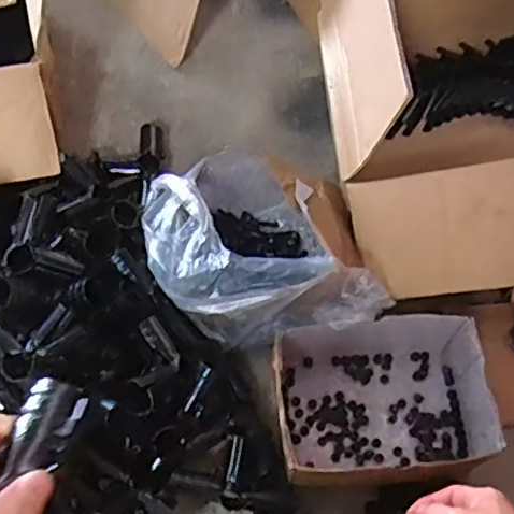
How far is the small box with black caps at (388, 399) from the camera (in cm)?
68.8
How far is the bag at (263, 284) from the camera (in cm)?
72.7
